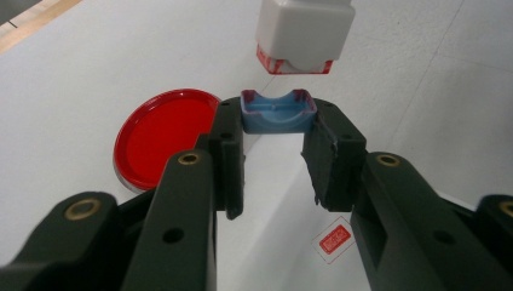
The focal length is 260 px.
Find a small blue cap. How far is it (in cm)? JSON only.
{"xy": [278, 112], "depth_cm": 10.6}
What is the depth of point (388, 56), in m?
0.19
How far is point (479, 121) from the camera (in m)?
0.15
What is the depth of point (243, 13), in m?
0.25
